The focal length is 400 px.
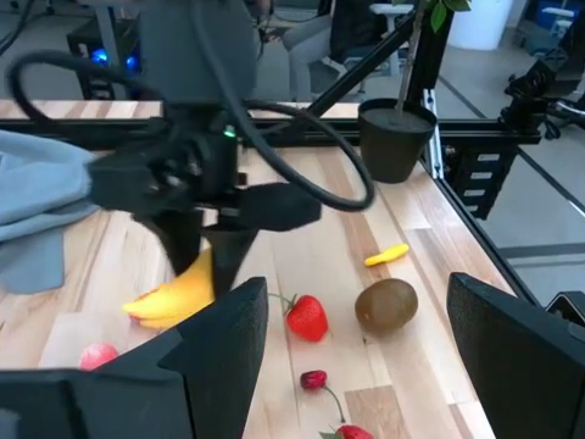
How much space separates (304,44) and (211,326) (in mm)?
2447

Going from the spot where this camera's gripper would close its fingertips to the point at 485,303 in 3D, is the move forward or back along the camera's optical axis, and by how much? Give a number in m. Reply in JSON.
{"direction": "back", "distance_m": 0.026}

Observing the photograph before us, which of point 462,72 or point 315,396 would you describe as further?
point 462,72

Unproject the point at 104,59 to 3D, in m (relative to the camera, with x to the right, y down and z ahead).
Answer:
(-1.013, -0.865, 2.199)

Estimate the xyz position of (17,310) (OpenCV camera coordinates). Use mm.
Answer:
(-271, 90, 405)

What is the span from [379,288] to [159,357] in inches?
13.76

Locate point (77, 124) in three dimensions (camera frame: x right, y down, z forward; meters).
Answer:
(-0.356, -0.157, 0.678)

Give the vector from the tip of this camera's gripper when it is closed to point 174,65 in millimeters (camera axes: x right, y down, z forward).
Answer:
(-79, -101, 102)

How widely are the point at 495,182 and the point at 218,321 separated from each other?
0.858m

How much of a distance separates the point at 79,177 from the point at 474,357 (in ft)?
1.789

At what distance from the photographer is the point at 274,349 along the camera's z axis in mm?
383

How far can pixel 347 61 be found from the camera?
7.682 feet

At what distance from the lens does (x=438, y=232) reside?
0.536m

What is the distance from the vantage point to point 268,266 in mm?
469

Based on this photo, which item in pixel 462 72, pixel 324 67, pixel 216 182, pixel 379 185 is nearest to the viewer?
pixel 216 182

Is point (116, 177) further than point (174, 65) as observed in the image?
Yes

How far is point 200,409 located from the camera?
64 millimetres

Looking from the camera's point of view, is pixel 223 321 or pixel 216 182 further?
pixel 216 182

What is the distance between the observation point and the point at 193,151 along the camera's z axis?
25.9 cm

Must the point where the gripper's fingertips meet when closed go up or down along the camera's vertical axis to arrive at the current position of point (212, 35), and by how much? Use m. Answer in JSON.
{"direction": "up", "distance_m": 0.116}

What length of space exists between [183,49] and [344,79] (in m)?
0.491

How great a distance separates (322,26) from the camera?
227.6 cm

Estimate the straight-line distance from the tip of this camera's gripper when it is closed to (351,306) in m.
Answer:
0.332

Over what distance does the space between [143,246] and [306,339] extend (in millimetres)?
231

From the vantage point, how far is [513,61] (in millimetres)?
4182

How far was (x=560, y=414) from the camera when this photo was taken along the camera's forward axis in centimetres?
6.0

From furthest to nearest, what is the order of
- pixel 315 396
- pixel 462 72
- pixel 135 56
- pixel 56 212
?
1. pixel 462 72
2. pixel 135 56
3. pixel 56 212
4. pixel 315 396
